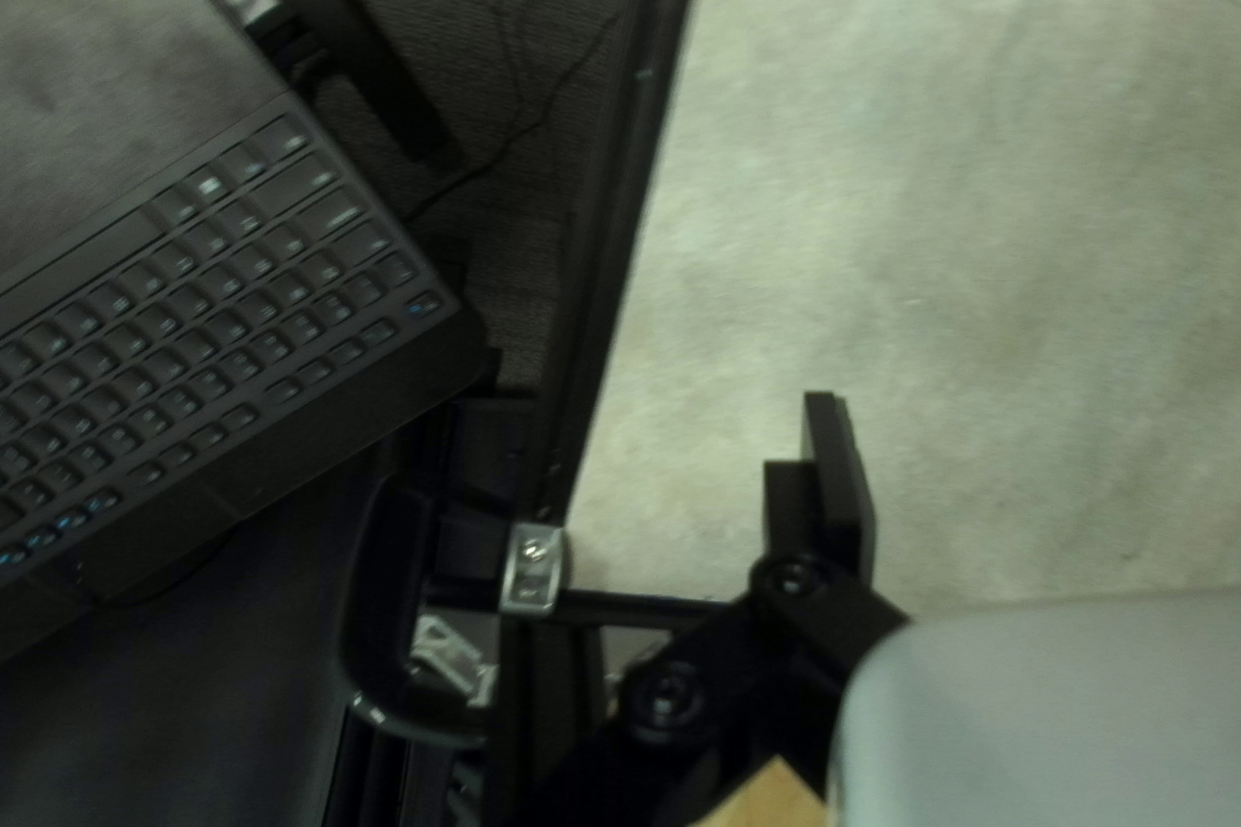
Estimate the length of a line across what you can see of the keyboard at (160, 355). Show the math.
True size ≈ 17.0 cm
Opposite edges: (86, 236), (254, 507)
Size in pixels = √((254 - 86)² + (507 - 236)²) = 319 px
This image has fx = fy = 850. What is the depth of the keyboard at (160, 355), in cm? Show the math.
Depth = focal length · true size / size in pixels = 850 · 17.0 / 319 = 45.3 cm
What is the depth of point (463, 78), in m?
1.068
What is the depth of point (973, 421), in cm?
35.7
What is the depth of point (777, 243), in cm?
29.9
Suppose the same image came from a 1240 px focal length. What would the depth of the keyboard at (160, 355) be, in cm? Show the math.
Depth = focal length · true size / size in pixels = 1240 · 17.0 / 319 = 66.1 cm
